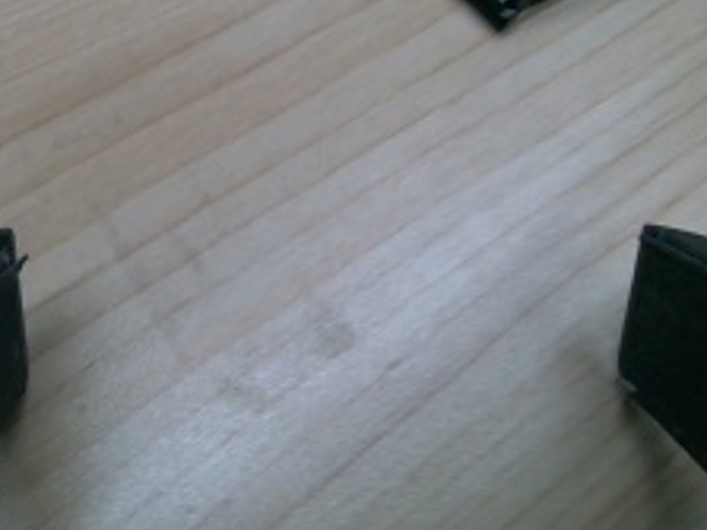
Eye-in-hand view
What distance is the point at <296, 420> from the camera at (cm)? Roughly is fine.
10 centimetres.
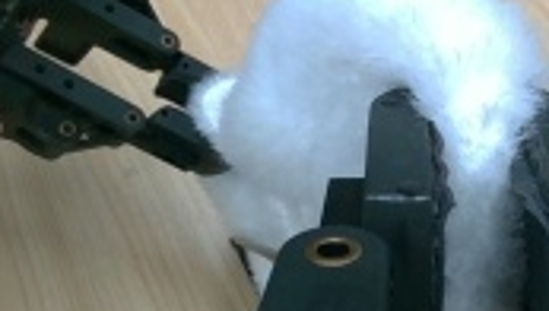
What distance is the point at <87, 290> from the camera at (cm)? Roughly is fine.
35 centimetres.
